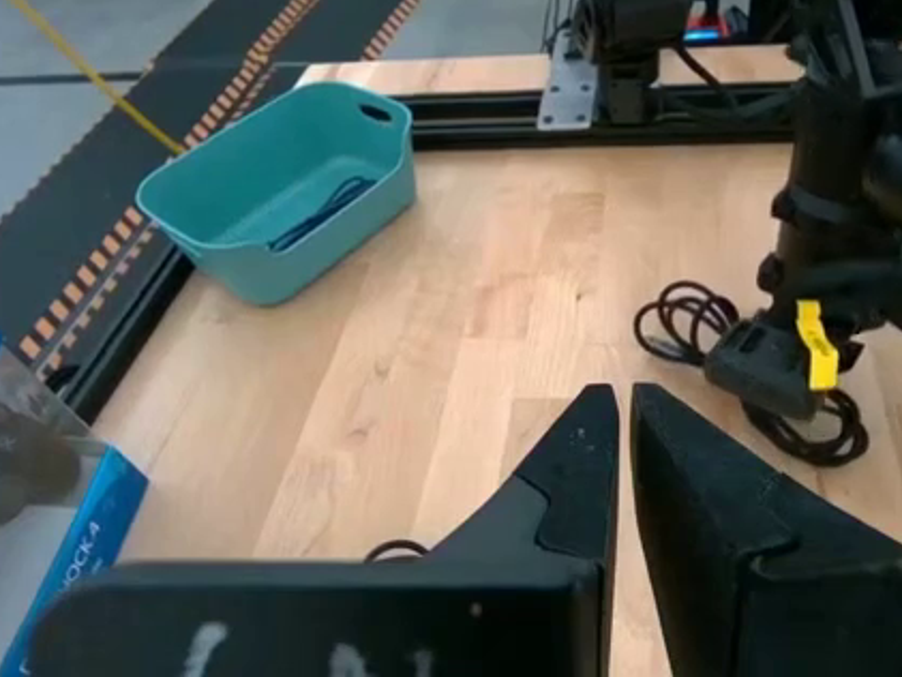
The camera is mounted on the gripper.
The width of the teal bin at pixel (277,196) is twenty-one centimetres.
The camera sees the teal bin at pixel (277,196) at a depth of sixty-three centimetres.
